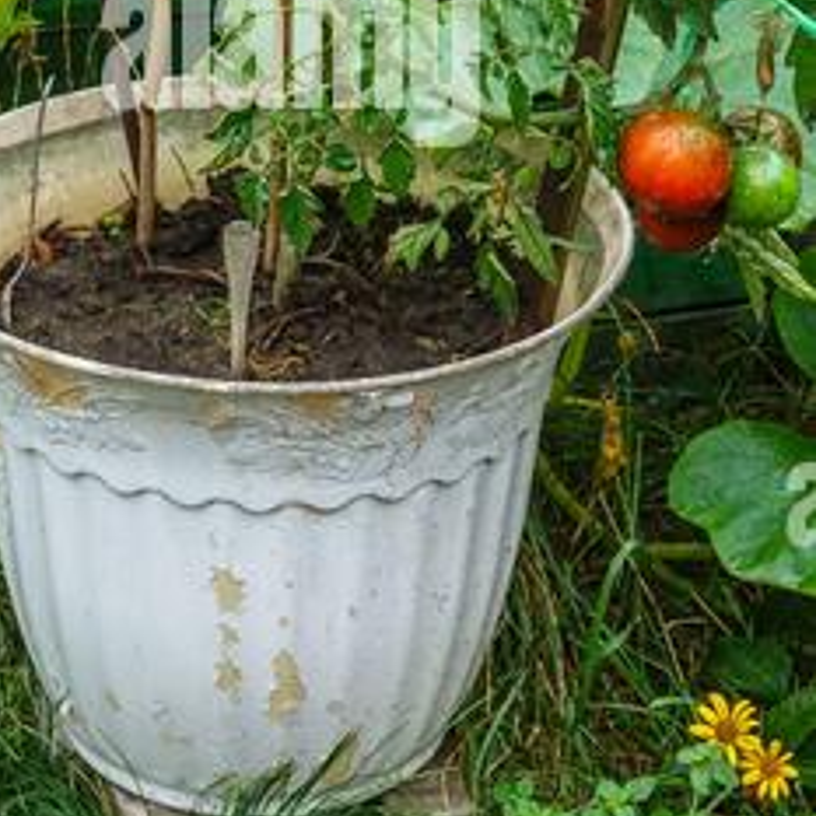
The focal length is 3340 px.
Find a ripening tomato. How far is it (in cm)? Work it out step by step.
Pixel: (677, 162)
Edges: (628, 124), (723, 201)
Size in the image = √((723 - 628)² + (201 - 124)²) = 122 px
True size ≈ 5.6 cm
Depth = focal length × true size / size in the image = 3340 × 5.6 / 122 = 153.3 cm
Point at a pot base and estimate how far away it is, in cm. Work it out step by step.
Pixel: (187, 810)
Edges: (113, 800), (464, 789)
Size in the image = √((464 - 113)² + (800 - 789)²) = 351 px
True size ≈ 18.9 cm
Depth = focal length × true size / size in the image = 3340 × 18.9 / 351 = 179.8 cm
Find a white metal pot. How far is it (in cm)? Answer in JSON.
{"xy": [232, 499], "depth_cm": 162.5}
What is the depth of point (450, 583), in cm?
170.5
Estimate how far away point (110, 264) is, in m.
1.765
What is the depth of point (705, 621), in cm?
194.3
